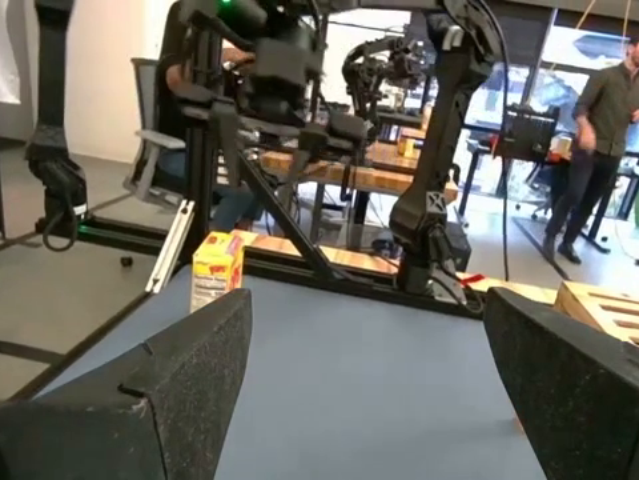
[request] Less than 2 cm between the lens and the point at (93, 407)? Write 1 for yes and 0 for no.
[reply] 0
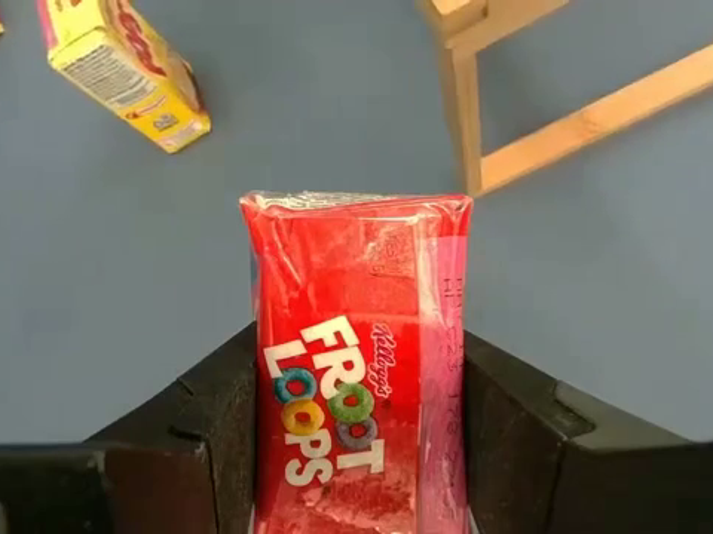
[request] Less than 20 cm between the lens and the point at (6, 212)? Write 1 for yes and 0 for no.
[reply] 0
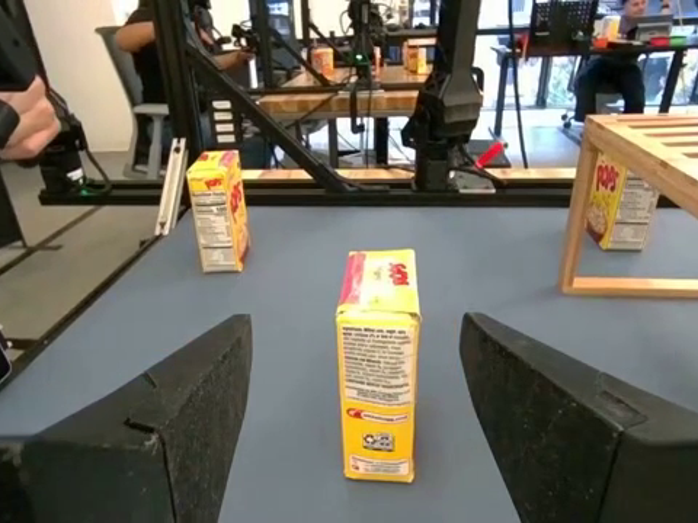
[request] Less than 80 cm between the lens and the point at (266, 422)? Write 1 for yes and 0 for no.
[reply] 1
